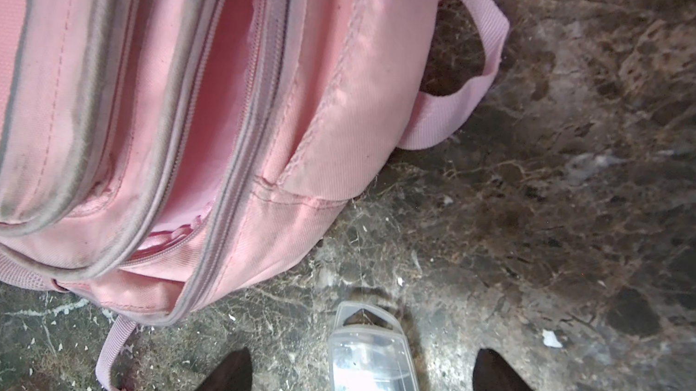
Would you say the pink strap at [441, 114] is left or right of the gripper?
(a) right
(b) left
Answer: a
How far does the hand have to reach forward to get level with the pink strap at [441, 114]?
(a) 6.8 centimeters
(b) 14.9 centimeters
Answer: a
